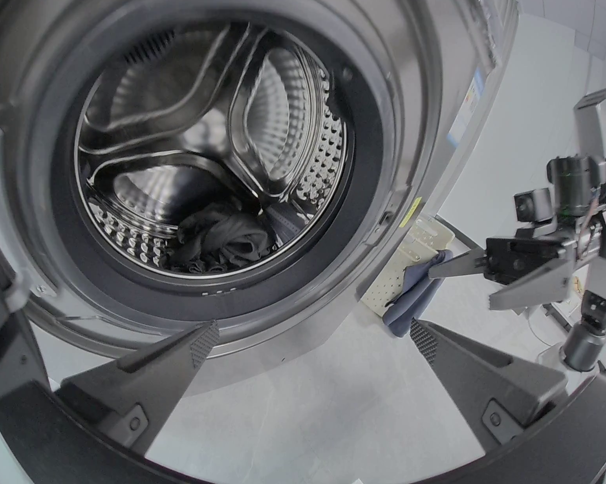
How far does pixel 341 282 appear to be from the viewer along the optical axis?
0.32 m

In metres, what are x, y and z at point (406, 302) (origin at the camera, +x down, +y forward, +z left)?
(0.197, 0.586, -0.320)

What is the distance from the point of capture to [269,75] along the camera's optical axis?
315 millimetres

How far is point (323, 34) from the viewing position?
85mm

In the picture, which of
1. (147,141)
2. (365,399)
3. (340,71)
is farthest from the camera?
(365,399)

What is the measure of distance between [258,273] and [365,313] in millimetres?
586

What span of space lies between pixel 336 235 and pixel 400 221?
0.350 feet

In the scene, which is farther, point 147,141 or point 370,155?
point 147,141

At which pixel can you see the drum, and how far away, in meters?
(207, 154), 0.356 meters

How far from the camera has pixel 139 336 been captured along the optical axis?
17.4 centimetres

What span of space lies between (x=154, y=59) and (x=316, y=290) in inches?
18.08

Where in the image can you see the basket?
[413, 258]

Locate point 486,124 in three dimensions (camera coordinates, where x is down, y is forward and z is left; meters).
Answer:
(-1.188, 1.435, -1.931)

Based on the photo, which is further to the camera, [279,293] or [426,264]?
[426,264]

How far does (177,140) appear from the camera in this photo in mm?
310

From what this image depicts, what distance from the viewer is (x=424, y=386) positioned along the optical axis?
54.0 centimetres

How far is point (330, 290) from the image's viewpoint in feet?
1.03

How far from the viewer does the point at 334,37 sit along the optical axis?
8.5 cm

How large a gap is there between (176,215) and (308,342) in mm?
418
